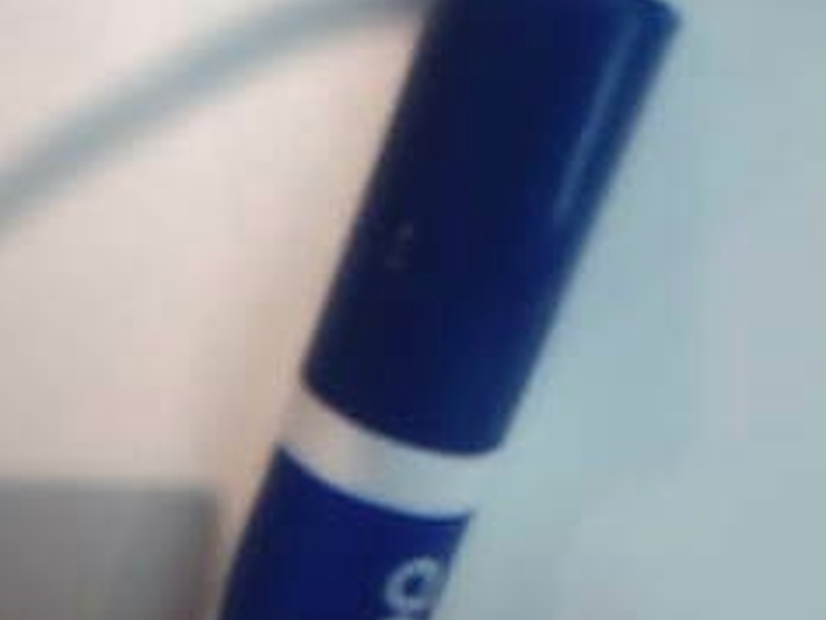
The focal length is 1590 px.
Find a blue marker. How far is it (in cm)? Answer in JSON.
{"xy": [540, 50], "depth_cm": 9.5}
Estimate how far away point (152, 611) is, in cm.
12.2
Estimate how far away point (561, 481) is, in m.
0.115
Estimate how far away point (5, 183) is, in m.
0.114
